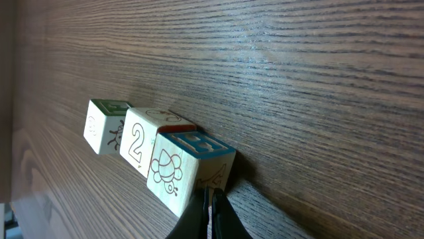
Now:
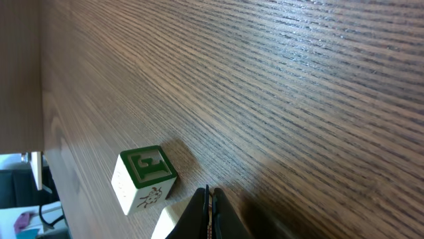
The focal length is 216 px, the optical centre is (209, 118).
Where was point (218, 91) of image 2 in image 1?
[166, 27]
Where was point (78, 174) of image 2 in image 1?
[51, 196]
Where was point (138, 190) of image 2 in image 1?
[107, 117]
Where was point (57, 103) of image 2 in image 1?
[29, 133]
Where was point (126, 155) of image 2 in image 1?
[96, 100]
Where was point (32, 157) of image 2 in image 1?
out of view
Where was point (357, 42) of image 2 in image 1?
out of view
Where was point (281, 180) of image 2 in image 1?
[215, 61]
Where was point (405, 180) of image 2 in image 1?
[276, 9]
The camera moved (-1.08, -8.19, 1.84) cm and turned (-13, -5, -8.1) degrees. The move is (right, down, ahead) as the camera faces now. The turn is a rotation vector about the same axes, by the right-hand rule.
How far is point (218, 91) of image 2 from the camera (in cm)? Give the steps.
In image 1: (166, 27)
Lens distortion: small
With the camera's turn undone = (166, 27) rotated by (13, 5, 8.1) degrees = (199, -41)
Disparity in y = -41 − 91 = -132 px
Pixels from centre = -41 − 118 = -159 px
Depth = (focal length × move down − pixels from centre × move ahead) ÷ disparity = (216 × (-8.19) − (-159) × 1.84) ÷ (-132) = (-1769.04 − (-292.56)) ÷ (-132) = -1476.48 ÷ (-132) = 11.2 cm
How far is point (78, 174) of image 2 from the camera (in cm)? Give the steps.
In image 1: (51, 196)
Lens distortion: small
With the camera's turn undone = (51, 196) rotated by (13, 5, 8.1) degrees = (79, 122)
Disparity in y = 122 − 174 = -52 px
Pixels from centre = 122 − 118 = 4 px
Depth = (focal length × move down − pixels from centre × move ahead) ÷ disparity = (216 × (-8.19) − 4 × 1.84) ÷ (-52) = (-1769.04 − 7.36) ÷ (-52) = -1776.4 ÷ (-52) = 34.2 cm
